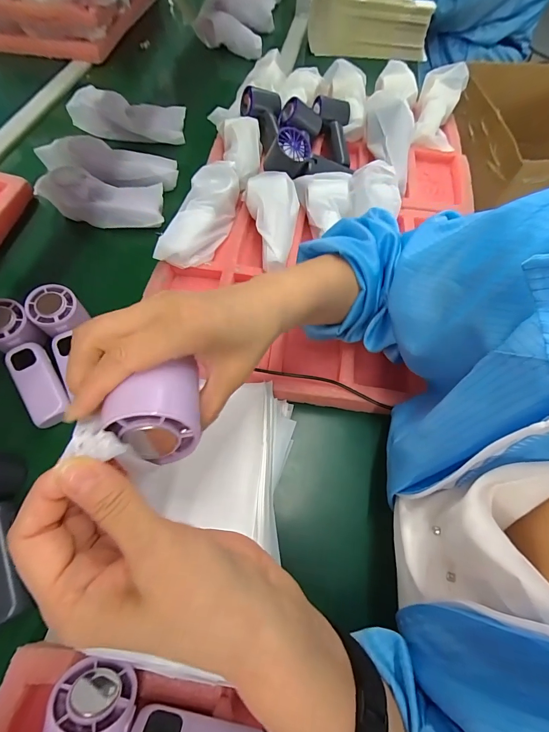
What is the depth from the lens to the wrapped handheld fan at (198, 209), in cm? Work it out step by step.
Edge pixels: (233, 164), (176, 266)
True size across the view ~ 16.2 cm
Size in the image = sqrt((233 - 176)**2 + (266 - 164)**2) = 117 px
Focal length ~ 340 px
Depth = focal length * true size / size in the image = 340 * 16.2 / 117 = 47.1 cm
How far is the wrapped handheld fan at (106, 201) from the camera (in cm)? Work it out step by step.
Edge pixels: (34, 188), (162, 211)
True size across the view ~ 19.6 cm
Size in the image = sqrt((162 - 34)**2 + (211 - 188)**2) = 130 px
Depth = focal length * true size / size in the image = 340 * 19.6 / 130 = 51.3 cm
